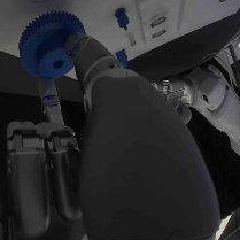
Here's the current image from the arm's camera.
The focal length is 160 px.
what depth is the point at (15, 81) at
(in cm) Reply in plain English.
The range from the camera to the point at (15, 81) is 23.0 centimeters.
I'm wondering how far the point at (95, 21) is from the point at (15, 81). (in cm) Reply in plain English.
The distance separating the point at (15, 81) and the point at (95, 21) is roughly 17.5 centimeters.
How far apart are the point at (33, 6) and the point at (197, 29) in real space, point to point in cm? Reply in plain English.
In the real scene, the point at (33, 6) and the point at (197, 29) are separated by 32.2 centimeters, point to point.
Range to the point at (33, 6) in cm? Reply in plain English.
The distance from the camera to the point at (33, 6) is 11.2 centimeters.
